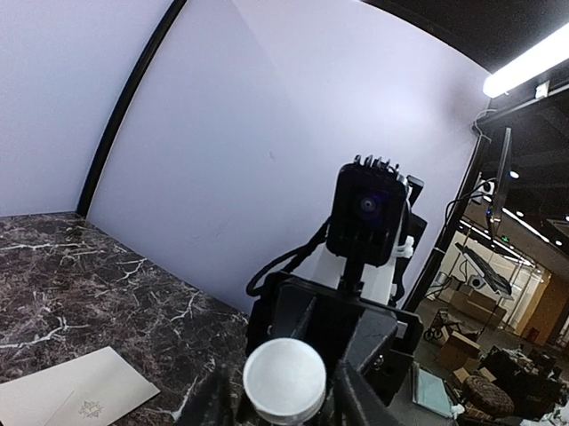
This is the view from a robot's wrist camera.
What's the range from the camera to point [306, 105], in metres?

Estimated at 0.774 metres.

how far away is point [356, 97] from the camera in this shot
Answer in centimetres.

Looks like 75.6 centimetres.

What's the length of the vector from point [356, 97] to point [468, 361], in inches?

Close to 137.7 inches.

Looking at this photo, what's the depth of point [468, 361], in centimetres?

Estimated at 277.1 centimetres.

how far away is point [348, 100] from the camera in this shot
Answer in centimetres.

Approximately 76.0 centimetres.

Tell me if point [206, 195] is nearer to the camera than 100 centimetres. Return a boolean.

true

